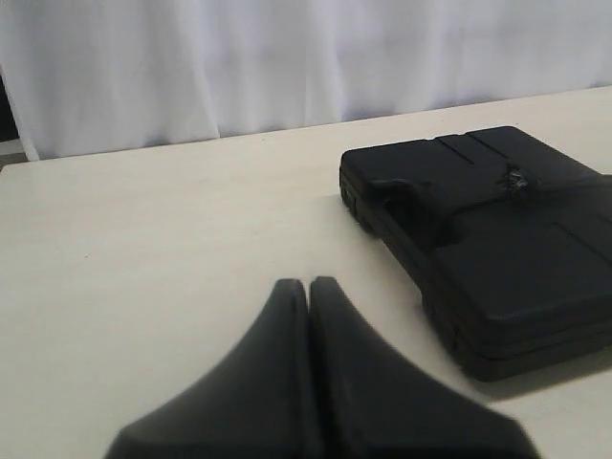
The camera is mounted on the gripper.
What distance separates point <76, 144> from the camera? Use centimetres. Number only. 63.7
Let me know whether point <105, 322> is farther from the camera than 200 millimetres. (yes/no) Yes
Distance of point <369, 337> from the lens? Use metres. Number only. 0.085
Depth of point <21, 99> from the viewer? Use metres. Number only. 0.591
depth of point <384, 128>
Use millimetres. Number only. 696
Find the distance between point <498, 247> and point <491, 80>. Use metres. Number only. 0.503
